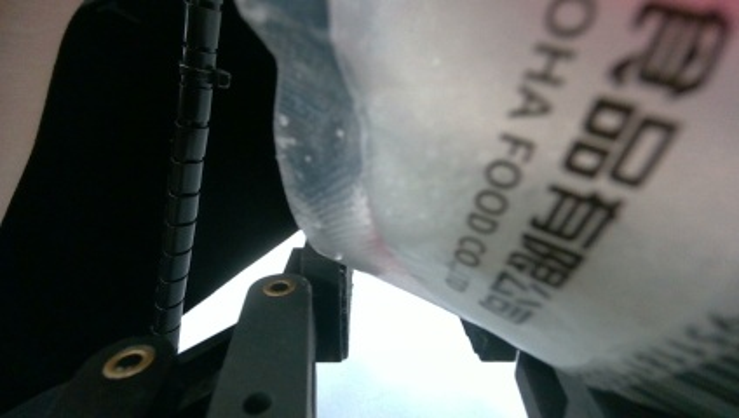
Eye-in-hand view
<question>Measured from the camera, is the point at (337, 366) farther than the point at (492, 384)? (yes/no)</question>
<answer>yes</answer>
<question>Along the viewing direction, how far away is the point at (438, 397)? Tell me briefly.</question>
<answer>Somewhere near 23.8 centimetres.</answer>
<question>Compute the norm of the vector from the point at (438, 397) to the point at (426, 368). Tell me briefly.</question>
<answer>Straight line: 2.2 centimetres.</answer>
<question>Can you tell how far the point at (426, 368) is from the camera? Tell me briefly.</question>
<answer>The point at (426, 368) sits about 25.5 centimetres away.</answer>
